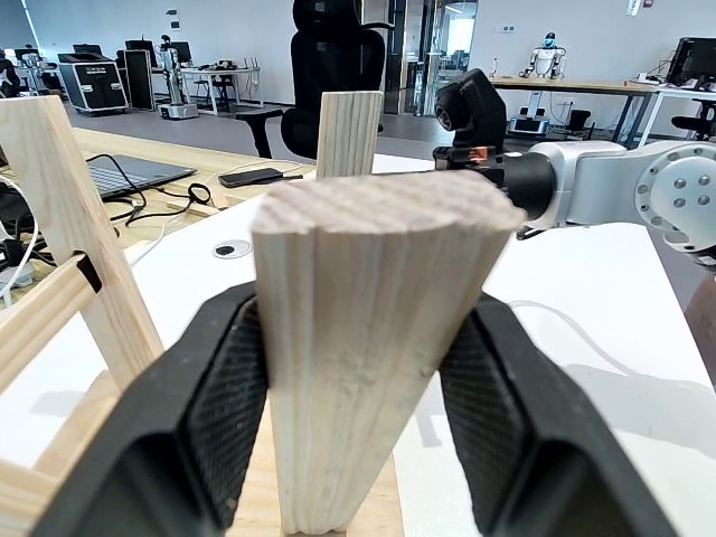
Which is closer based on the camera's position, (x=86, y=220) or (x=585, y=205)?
(x=86, y=220)

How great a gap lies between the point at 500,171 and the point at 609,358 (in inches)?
9.47

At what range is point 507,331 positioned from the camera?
0.065m

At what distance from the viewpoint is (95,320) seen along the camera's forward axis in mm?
199

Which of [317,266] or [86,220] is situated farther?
[86,220]

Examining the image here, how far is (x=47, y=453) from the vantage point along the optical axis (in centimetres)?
23.5

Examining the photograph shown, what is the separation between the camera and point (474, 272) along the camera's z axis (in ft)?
0.208

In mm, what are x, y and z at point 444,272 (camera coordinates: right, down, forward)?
(17, -1, 63)

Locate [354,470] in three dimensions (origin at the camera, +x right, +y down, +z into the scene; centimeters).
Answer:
(-0.1, 6.4, 11.3)

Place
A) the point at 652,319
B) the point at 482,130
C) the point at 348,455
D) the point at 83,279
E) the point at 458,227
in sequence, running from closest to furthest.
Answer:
the point at 458,227
the point at 348,455
the point at 83,279
the point at 482,130
the point at 652,319

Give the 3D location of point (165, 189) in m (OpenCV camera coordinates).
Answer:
(-0.375, -0.172, 0.667)

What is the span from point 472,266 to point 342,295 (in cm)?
2.5

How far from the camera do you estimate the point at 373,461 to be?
11.0cm

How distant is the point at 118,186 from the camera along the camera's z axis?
643 mm

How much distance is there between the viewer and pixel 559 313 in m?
0.392

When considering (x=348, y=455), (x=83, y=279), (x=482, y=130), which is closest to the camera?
(x=348, y=455)

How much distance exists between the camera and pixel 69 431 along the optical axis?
0.820 ft

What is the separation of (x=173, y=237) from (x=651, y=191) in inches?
21.15

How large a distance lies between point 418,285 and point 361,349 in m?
0.020

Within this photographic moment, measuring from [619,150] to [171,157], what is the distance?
93.2 centimetres

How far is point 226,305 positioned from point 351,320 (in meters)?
0.026

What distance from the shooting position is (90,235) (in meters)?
0.181

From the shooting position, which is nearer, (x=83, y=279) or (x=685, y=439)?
(x=83, y=279)
